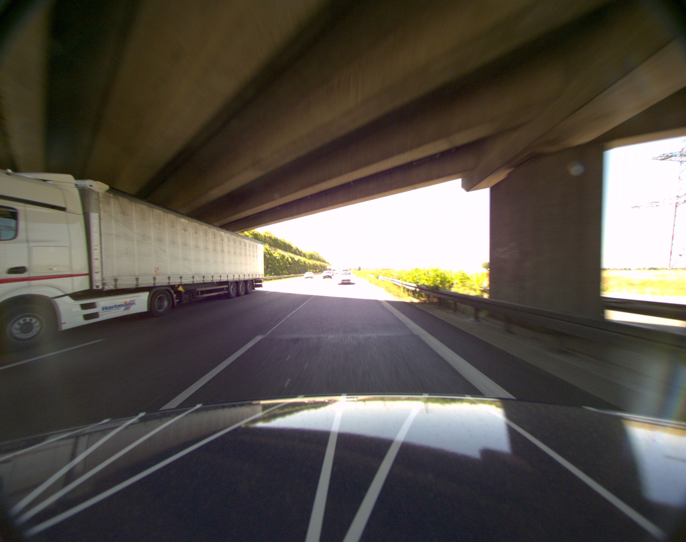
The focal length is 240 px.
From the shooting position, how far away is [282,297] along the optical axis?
15274 mm

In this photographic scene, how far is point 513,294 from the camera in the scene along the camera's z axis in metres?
6.06

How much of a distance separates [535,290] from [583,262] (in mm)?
979

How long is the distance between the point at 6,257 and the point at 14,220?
1820mm

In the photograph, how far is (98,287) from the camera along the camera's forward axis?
6.63m

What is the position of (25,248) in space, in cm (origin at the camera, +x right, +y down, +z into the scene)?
(-696, -55, 526)

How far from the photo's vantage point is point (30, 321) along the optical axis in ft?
16.6

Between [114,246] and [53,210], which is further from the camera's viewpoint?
[114,246]

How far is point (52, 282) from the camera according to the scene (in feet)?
18.0

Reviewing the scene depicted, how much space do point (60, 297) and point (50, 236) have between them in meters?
1.40

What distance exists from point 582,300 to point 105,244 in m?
11.6

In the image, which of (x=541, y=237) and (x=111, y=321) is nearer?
(x=541, y=237)

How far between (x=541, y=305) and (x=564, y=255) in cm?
114

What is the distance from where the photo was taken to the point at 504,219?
6.47m

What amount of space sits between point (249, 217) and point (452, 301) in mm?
14582

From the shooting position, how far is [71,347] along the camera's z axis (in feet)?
18.4

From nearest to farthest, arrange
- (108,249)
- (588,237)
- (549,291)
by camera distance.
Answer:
(588,237) → (549,291) → (108,249)

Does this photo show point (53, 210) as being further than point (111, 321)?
No

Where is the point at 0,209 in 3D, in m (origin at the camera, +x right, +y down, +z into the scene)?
(-6.70, -1.24, 4.69)

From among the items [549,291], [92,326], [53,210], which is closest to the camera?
[549,291]

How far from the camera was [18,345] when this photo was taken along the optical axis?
16.0ft

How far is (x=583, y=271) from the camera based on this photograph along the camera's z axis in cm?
478

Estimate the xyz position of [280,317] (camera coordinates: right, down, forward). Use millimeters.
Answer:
(-2310, 1598, 8770)
